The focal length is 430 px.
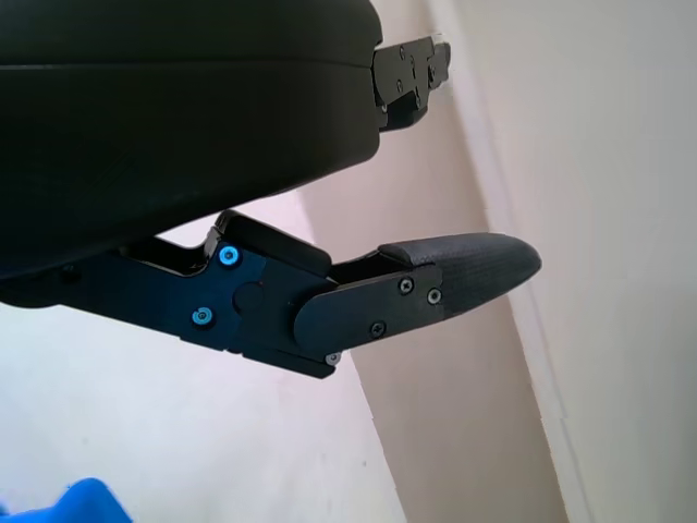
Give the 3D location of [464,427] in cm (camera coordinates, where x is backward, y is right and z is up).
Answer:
(-54.7, 15.0, -21.9)

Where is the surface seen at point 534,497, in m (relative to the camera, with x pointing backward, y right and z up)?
(-0.574, 0.253, -0.325)

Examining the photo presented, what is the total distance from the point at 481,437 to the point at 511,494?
3.99 inches

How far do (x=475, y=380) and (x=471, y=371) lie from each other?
0.015m

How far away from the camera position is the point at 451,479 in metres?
0.569

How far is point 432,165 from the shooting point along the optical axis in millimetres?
465

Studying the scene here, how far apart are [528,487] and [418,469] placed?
0.151m

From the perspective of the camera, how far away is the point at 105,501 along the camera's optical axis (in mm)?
153

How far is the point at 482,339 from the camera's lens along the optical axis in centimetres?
51.4

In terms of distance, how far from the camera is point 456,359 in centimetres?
52.2

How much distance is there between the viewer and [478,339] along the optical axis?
1.689 feet

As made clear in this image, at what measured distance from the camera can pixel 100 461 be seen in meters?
0.228

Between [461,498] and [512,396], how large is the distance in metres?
0.169

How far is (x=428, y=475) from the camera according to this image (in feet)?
1.865

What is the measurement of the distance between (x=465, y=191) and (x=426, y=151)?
6.1cm

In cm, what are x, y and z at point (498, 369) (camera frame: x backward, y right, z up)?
(-52.4, 18.5, -13.8)

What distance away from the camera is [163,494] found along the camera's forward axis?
0.257 m
